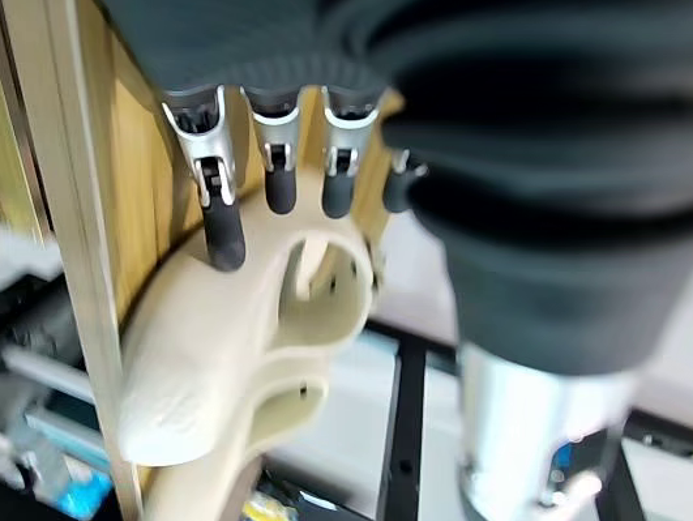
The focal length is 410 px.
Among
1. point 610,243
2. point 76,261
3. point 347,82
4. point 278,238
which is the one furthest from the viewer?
point 278,238

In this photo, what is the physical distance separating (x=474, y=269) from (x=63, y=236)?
10.7 cm

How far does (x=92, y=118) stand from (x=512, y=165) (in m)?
0.084

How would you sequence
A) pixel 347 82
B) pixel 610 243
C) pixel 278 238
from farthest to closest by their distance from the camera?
1. pixel 278 238
2. pixel 347 82
3. pixel 610 243

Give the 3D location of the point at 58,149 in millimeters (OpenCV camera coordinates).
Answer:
(-64, -25, 91)

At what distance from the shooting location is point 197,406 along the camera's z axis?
0.435 feet

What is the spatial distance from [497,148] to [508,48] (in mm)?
11

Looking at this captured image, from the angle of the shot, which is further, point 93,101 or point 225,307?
point 225,307

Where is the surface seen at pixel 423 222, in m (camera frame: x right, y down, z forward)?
(0.013, -0.006, 0.067)

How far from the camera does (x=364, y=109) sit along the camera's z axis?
10.7cm

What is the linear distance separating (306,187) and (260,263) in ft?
0.175

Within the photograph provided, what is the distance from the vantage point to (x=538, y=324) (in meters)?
0.059

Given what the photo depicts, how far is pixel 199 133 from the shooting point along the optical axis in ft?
0.356

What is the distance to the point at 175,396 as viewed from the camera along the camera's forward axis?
13.0 centimetres

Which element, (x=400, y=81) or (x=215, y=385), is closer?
(x=400, y=81)

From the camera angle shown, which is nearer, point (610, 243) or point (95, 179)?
point (610, 243)

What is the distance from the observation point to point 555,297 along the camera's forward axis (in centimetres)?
5.6

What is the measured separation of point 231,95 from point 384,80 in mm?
102

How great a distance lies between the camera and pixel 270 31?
0.201 ft

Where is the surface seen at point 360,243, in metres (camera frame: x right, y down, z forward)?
(0.007, -0.008, 0.203)

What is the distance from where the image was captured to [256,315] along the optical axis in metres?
0.158

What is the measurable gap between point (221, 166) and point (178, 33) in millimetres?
60

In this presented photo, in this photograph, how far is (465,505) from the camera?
13.9 centimetres
